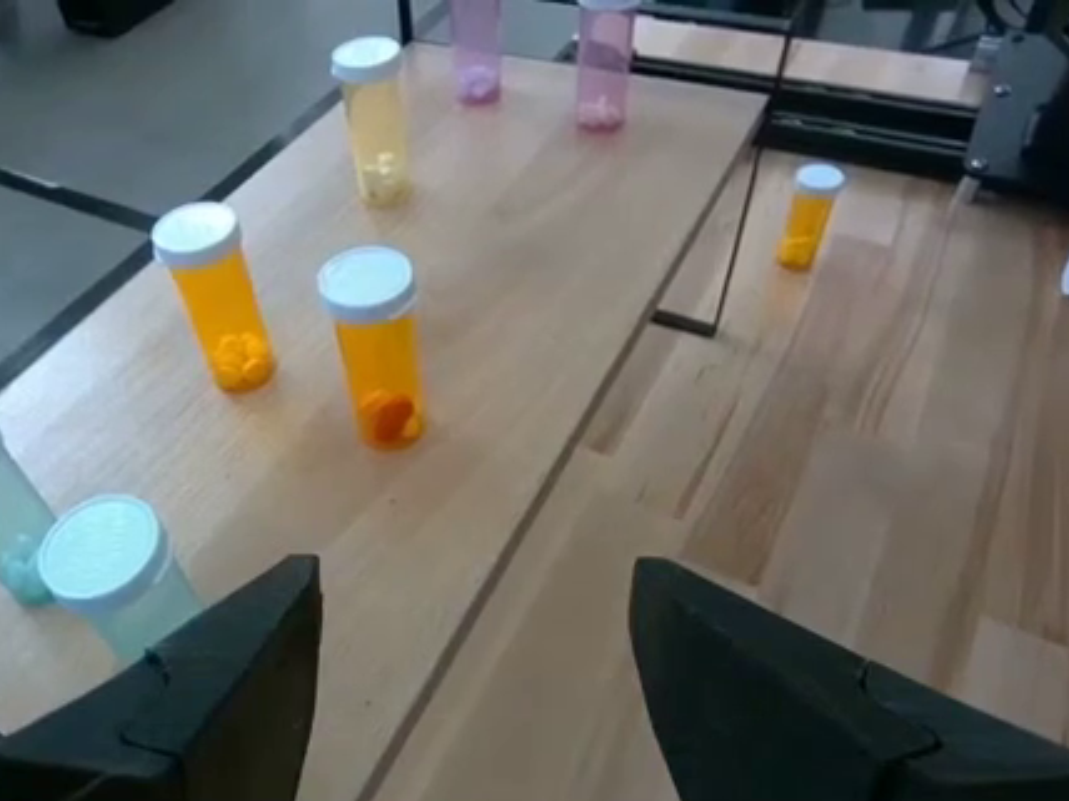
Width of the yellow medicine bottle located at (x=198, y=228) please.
2.2cm.
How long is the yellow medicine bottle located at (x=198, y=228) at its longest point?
6.3cm.
